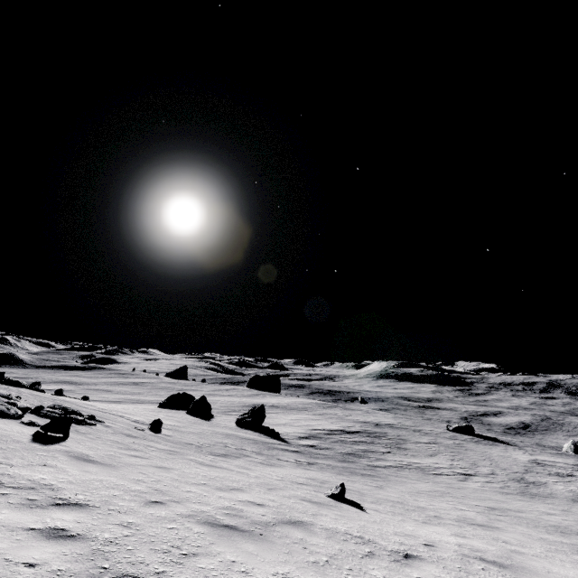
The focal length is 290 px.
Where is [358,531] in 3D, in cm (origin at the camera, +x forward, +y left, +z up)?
(639, -155, -536)

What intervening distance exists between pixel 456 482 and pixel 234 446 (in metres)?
12.6

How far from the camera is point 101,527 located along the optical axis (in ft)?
12.3

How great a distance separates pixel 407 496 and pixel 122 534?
12296 millimetres

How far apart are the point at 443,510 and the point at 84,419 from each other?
1421cm

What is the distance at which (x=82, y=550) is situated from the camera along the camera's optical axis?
313cm

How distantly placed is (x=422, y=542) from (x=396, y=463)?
14.5 metres

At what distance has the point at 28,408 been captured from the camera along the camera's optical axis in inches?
412

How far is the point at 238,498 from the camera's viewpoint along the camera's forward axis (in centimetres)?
666

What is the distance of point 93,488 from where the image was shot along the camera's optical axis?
5.12m

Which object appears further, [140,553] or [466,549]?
[466,549]

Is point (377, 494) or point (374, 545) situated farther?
point (377, 494)

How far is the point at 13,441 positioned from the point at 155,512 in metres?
4.43

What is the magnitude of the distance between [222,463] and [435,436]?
1184 inches

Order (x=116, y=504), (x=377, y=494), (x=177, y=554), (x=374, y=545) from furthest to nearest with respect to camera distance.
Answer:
(x=377, y=494) → (x=374, y=545) → (x=116, y=504) → (x=177, y=554)

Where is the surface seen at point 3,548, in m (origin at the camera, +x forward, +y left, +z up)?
(2.82, 2.79, -2.54)

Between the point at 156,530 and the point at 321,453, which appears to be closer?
the point at 156,530

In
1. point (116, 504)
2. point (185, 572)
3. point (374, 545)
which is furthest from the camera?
point (374, 545)

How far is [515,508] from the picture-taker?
1241 cm

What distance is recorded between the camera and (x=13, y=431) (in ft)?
24.1

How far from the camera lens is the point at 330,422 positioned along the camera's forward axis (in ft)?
116

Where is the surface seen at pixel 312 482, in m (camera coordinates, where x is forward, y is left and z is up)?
(11.34, -0.94, -7.60)

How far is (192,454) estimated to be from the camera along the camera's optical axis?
11328 mm
